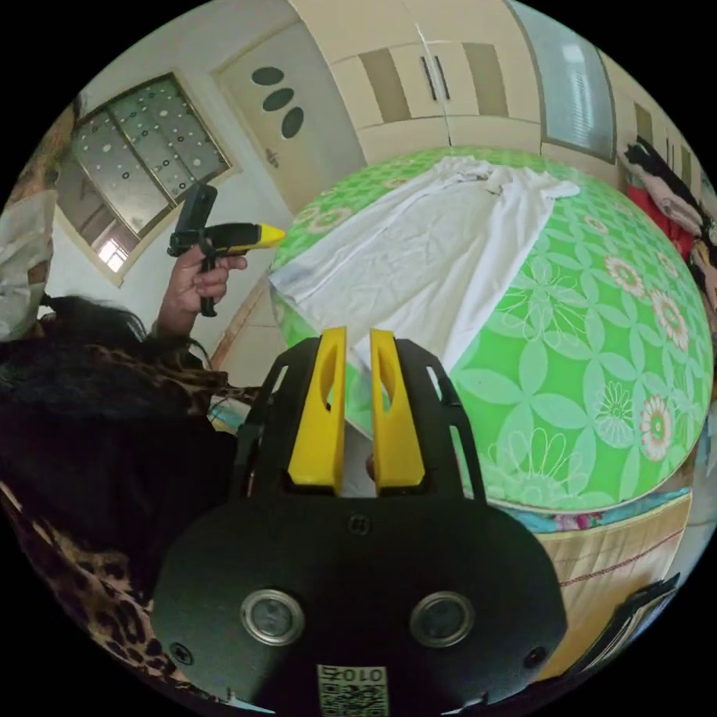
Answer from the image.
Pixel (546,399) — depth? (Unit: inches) 6.8 inches
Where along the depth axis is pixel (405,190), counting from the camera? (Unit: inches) 17.3 inches
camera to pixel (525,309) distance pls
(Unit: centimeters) 22.3 centimeters
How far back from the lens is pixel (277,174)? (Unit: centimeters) 168.0 centimeters
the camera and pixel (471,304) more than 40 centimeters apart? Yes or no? no
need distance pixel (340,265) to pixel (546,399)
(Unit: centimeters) 35.3 centimeters
